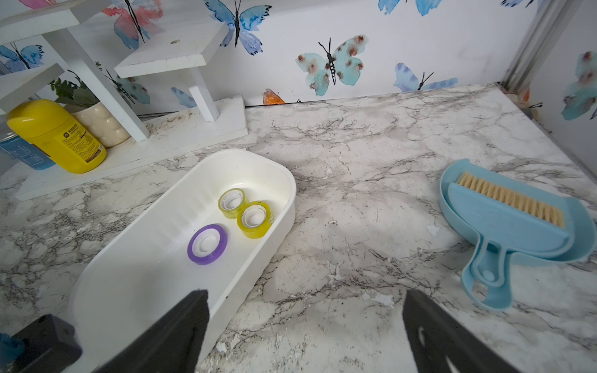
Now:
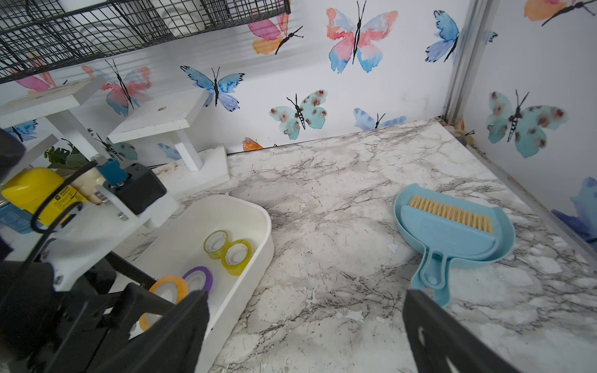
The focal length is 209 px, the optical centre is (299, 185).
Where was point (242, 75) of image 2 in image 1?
[268, 7]
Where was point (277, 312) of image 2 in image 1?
[296, 283]
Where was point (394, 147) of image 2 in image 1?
[441, 114]
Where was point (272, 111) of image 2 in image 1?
[300, 58]
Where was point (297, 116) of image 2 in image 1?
[327, 67]
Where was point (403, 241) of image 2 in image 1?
[446, 224]
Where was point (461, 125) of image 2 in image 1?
[525, 95]
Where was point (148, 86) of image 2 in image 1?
[160, 14]
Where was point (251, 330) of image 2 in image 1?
[266, 299]
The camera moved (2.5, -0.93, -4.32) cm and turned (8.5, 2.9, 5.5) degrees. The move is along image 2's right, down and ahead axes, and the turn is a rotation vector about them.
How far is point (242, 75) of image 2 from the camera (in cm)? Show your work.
In image 1: (268, 7)
Lens distortion: small, but non-square pixels can throw off triangulation
Estimated depth: about 47.5 cm
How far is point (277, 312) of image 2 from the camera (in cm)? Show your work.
In image 1: (296, 283)
Lens distortion: small, but non-square pixels can throw off triangulation
Estimated depth: about 26.9 cm
